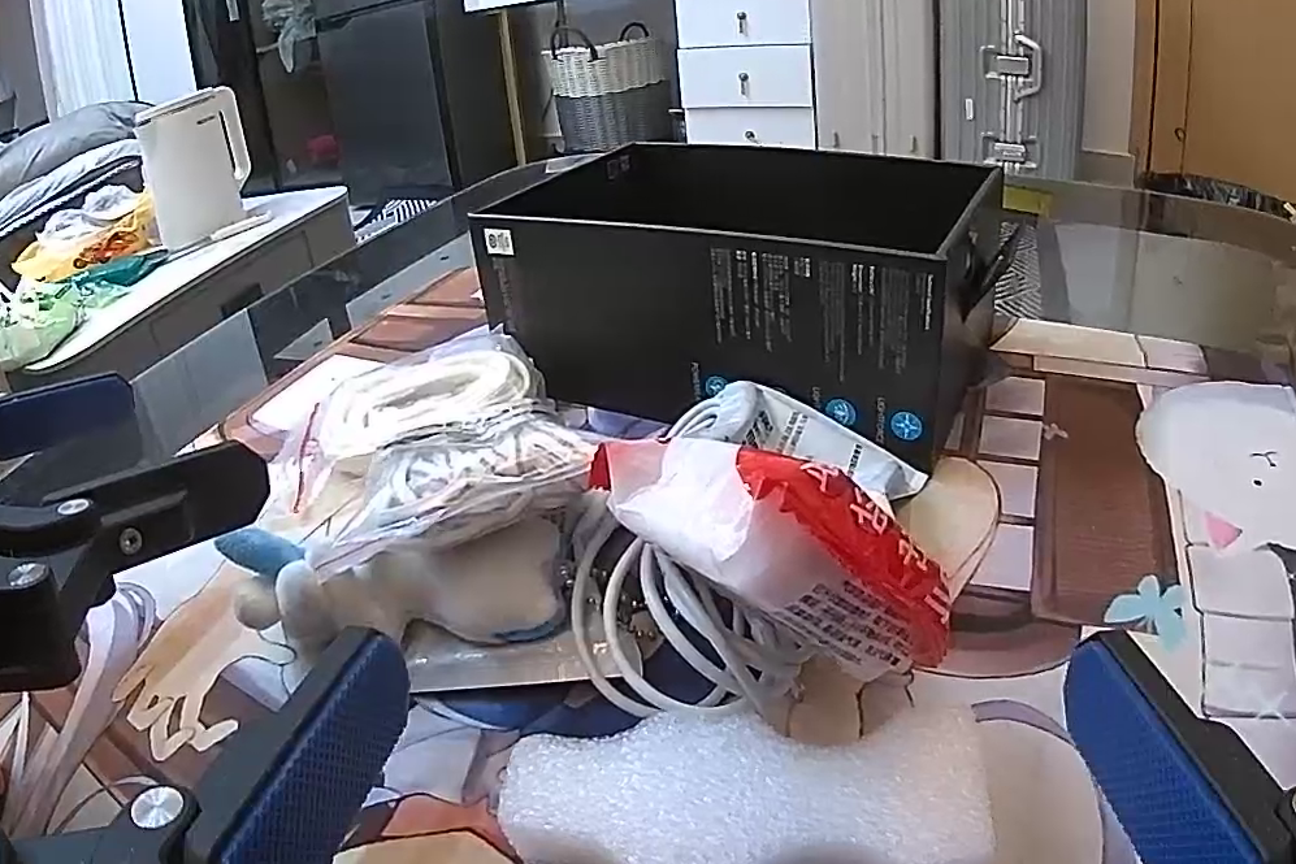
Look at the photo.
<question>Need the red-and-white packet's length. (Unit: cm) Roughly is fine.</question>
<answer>7 cm</answer>
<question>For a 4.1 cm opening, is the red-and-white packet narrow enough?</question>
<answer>yes</answer>
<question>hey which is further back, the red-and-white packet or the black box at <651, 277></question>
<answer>the black box</answer>
